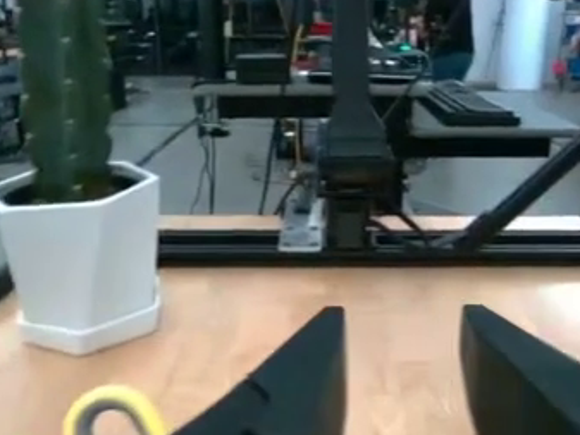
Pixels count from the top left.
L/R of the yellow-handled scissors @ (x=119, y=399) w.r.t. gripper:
left
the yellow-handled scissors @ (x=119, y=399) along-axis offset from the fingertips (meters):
0.063
